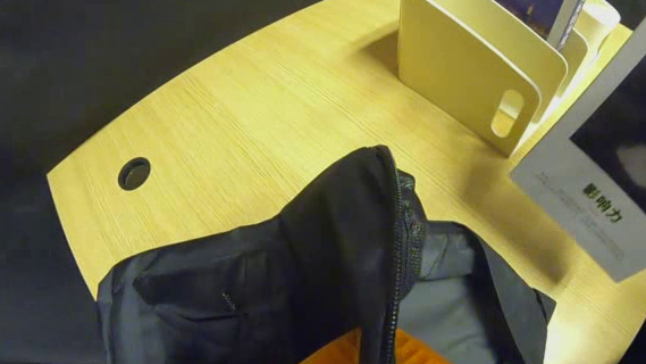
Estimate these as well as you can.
dist the desk at (619, 299) to the wooden table at (286, 107) in millimetres? 571 mm
Which of the wooden table at (286, 107) and the black schoolbag at (286, 289) is the camera farther from? The wooden table
Distance of the spot at pixel (189, 185) from the lens in millimetres? 484 mm
Is the camera closer to the cream bookshelf at (479, 60) than to the spot at pixel (370, 333)? Answer yes or no. No
The cream bookshelf at (479, 60) to the black schoolbag at (286, 289), how far in millimetres? 356 mm
